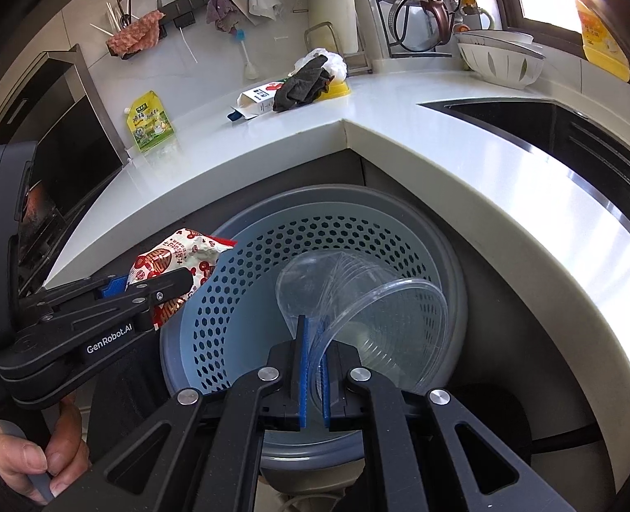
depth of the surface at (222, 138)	0.319m
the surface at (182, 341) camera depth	0.208m
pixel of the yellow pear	not in the image
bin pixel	(330, 240)
